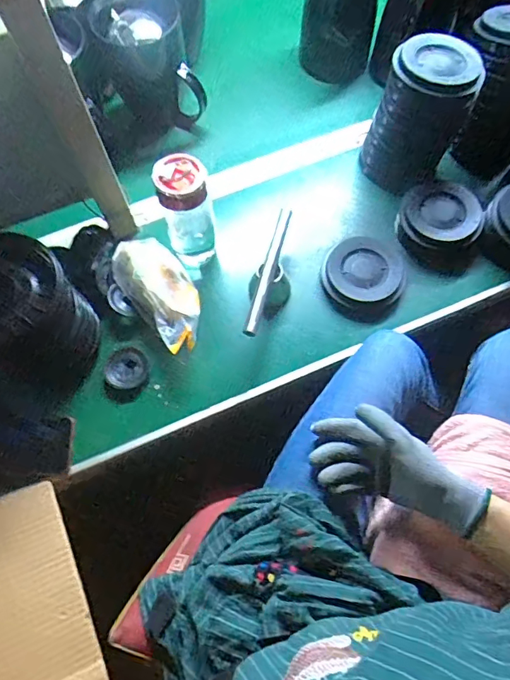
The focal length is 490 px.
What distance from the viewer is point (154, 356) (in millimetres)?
692

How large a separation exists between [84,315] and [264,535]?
38.0cm

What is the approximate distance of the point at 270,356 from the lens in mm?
721

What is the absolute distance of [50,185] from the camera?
26.13 inches

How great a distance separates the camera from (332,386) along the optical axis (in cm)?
63.0

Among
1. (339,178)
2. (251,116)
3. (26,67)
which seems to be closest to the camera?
(26,67)

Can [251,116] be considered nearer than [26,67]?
No

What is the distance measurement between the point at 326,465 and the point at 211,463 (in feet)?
0.648

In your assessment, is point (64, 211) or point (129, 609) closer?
point (129, 609)

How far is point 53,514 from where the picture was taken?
2.030ft

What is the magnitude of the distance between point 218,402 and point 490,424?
34.7 cm

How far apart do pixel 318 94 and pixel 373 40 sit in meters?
0.162

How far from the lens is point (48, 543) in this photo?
1.989 feet

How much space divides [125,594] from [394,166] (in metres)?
0.793

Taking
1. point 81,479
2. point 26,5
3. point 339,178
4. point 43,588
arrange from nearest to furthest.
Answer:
1. point 26,5
2. point 43,588
3. point 81,479
4. point 339,178

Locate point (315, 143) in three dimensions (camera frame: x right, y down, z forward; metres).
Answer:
(0.114, -0.372, 0.922)

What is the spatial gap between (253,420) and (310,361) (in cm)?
12.1

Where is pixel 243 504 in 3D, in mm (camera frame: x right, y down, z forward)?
(-13, 196, 580)

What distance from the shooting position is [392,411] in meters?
0.613

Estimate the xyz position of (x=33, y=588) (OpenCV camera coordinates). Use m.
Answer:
(-0.263, 0.296, 0.580)

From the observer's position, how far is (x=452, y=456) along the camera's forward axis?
579mm

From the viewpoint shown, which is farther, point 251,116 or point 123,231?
point 251,116

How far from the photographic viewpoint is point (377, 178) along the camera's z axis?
0.889 meters
